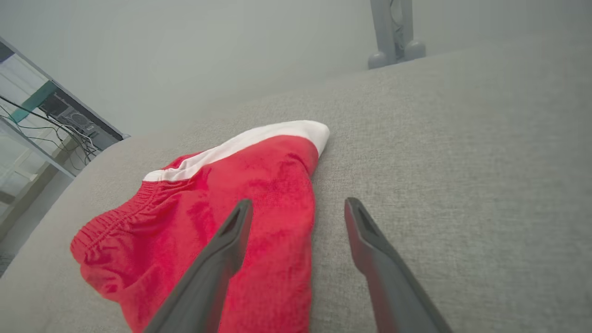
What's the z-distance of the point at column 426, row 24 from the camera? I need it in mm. About 415 mm from the camera.
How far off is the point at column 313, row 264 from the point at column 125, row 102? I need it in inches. Approximately 33.6 in.
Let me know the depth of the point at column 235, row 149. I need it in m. 0.186 m from the camera.
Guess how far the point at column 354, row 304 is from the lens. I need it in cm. Its depth is about 11.5 cm.
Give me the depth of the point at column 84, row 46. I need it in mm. 578 mm, roughly.
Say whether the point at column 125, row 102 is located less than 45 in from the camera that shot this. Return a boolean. True
